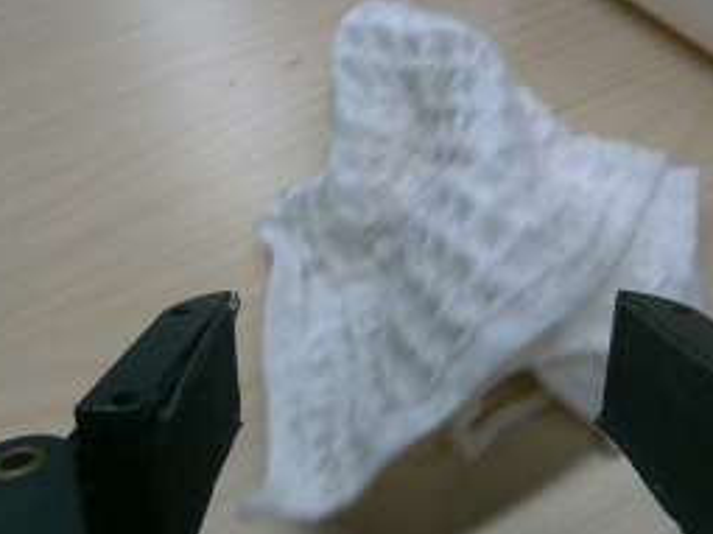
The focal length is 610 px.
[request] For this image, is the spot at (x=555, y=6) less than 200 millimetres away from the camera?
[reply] Nope
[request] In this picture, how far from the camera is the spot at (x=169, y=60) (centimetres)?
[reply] 32.4 centimetres
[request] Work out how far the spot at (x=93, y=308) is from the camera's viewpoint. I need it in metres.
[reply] 0.219 metres
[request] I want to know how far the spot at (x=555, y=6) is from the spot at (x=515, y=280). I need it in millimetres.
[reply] 208 millimetres
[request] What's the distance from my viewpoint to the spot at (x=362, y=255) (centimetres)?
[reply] 19.5 centimetres
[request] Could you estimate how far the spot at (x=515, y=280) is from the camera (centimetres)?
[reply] 15.6 centimetres
